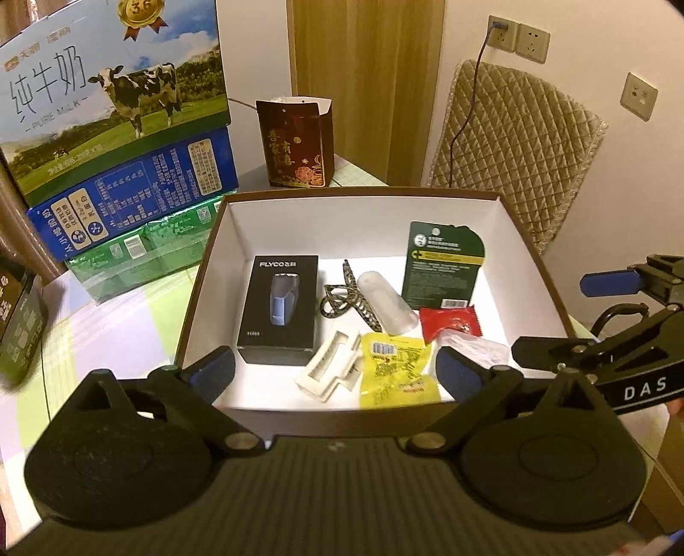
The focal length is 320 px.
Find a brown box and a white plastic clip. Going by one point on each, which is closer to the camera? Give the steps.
Brown box: at (295, 126), depth ≈ 44.3 cm
White plastic clip: at (331, 367), depth ≈ 32.6 cm
Comparison: 32.6 < 44.3
Answer: white plastic clip
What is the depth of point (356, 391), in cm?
32.3
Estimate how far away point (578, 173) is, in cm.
57.0
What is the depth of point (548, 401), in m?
0.067
